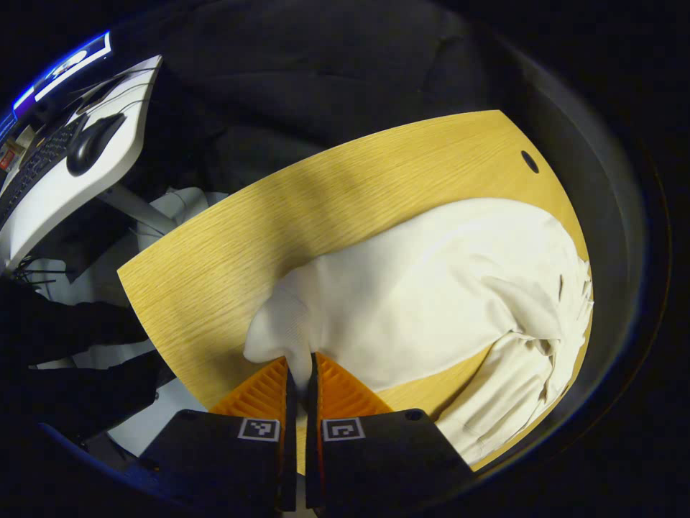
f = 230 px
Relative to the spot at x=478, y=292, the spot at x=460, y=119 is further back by 74 mm.
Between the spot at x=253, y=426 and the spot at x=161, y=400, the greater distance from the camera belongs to the spot at x=161, y=400.
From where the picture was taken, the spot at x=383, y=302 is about 165 mm away.
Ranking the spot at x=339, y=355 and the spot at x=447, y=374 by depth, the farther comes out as the spot at x=447, y=374.
